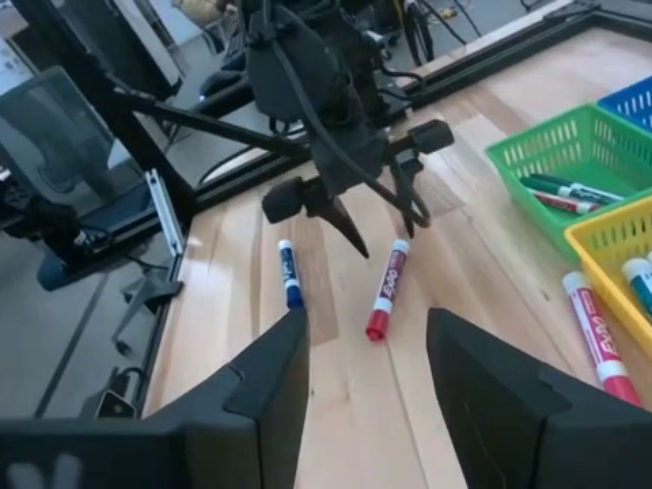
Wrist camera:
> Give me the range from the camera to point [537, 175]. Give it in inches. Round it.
It's 18 in away.
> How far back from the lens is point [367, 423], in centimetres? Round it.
That's 34 cm.
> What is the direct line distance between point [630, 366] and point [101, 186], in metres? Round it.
I get 2.29 m.
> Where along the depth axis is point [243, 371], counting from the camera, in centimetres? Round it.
About 7 cm.
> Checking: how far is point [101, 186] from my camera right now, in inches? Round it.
I'd estimate 84 in.
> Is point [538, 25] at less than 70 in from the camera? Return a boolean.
true
